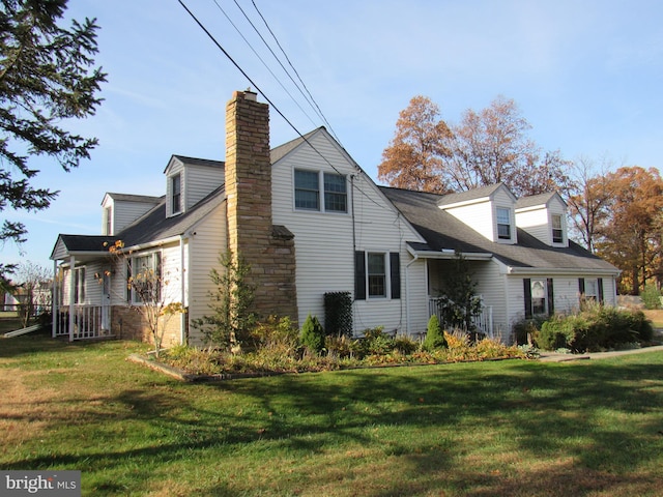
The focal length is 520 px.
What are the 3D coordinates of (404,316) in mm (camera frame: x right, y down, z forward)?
(2238, 2079, 15820)

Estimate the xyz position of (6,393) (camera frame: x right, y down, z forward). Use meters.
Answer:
(-4.68, 2.10, 7.45)

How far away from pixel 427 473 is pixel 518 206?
20560 mm

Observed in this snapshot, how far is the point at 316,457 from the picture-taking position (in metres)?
5.28

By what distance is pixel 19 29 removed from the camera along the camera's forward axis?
8117 mm

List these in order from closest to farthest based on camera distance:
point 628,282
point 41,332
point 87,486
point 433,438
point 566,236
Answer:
point 87,486, point 433,438, point 41,332, point 566,236, point 628,282

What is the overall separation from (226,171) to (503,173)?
96.1ft

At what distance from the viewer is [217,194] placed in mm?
14398

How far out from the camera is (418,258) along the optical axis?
16.2 meters

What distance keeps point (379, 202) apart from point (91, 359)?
9103mm

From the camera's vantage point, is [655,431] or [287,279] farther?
[287,279]

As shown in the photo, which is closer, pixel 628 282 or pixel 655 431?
pixel 655 431

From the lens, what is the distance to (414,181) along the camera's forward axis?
3712 cm

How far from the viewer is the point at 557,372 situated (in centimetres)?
1026

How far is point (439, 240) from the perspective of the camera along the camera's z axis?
1794cm

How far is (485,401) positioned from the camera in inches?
309

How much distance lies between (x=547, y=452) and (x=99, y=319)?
15.3 m

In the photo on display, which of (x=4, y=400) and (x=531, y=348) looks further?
(x=531, y=348)

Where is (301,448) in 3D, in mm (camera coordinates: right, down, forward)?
(-317, 2152, 5543)

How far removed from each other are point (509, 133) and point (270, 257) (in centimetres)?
3033

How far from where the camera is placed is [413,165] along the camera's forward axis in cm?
3706

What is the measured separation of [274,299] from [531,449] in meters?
7.92

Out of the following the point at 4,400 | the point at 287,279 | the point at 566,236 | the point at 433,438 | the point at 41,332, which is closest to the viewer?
the point at 433,438
